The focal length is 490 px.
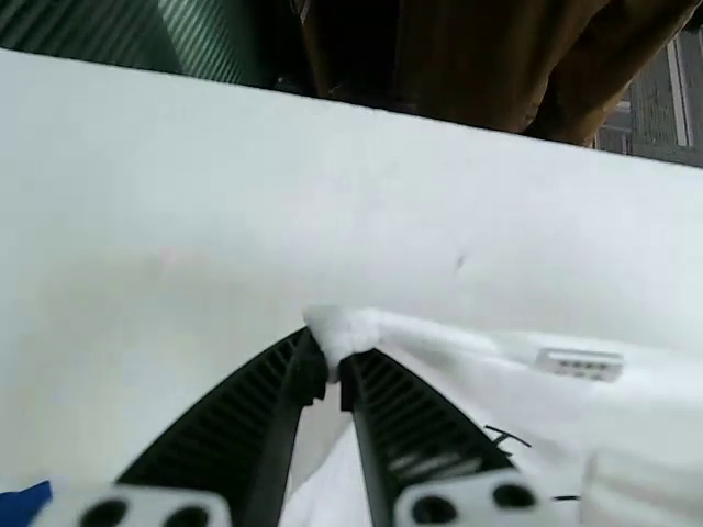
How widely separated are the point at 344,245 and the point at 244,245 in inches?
2.65

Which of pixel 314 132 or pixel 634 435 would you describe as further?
pixel 314 132

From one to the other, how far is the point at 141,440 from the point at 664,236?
358 mm

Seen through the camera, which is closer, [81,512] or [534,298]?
[81,512]

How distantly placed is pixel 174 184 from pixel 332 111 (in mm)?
133

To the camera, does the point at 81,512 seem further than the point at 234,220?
No

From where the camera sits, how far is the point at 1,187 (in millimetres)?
351

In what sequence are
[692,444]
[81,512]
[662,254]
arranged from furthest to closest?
[662,254]
[692,444]
[81,512]

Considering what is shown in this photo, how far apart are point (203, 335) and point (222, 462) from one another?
231mm

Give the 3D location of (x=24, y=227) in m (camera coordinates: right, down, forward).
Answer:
(-0.221, -0.026, 0.336)

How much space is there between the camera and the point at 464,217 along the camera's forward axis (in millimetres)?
347

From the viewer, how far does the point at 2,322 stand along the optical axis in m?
0.306

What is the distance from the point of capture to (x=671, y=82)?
143.1cm

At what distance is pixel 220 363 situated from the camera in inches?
11.73

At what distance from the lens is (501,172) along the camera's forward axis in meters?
0.365

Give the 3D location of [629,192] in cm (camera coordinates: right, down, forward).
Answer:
(20.0, -5.3, 35.9)

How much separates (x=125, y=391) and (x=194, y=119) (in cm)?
20.7

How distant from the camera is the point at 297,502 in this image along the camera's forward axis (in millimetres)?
266

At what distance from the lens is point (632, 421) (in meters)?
0.267

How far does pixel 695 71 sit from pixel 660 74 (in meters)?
0.113

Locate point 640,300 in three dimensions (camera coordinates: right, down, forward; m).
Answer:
(0.186, 0.022, 0.320)

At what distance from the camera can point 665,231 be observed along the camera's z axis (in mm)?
344

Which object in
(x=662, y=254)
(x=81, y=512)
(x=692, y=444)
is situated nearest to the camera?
(x=81, y=512)
